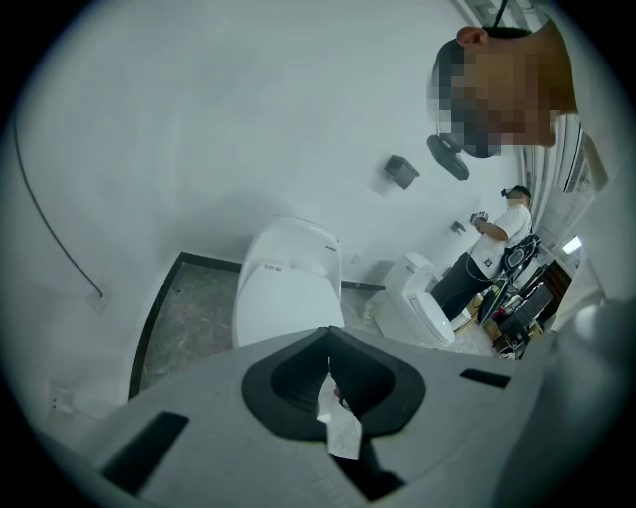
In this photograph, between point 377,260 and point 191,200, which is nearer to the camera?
point 191,200

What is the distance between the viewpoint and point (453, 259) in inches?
69.94

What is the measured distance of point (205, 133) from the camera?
1.492ft

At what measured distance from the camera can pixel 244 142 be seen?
53.9 centimetres

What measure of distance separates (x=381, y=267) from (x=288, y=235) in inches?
41.59

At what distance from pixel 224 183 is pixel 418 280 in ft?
4.728

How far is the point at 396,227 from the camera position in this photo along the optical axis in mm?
1092

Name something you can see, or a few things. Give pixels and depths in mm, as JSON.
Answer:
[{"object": "lid", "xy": [287, 304], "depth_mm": 489}]

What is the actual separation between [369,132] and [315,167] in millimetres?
337

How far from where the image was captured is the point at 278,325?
16.61 inches

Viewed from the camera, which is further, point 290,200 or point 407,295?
point 407,295

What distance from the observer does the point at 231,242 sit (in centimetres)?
83.9

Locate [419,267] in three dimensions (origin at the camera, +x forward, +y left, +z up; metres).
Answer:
(0.993, -0.711, -0.098)

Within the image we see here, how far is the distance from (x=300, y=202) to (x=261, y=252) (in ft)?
1.265

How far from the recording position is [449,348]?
0.767 m

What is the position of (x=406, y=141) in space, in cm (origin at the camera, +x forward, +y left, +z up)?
(68.5, -48.6, 65.6)

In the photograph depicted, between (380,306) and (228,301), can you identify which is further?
(380,306)

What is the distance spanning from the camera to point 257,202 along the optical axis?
0.738 metres
